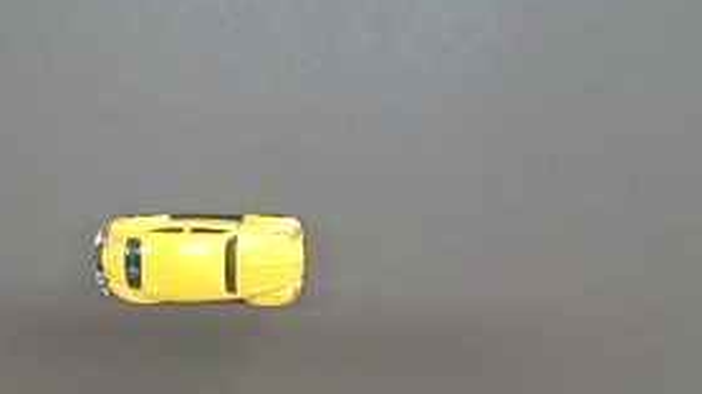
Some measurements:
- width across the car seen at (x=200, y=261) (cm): 5
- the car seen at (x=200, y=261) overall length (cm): 11
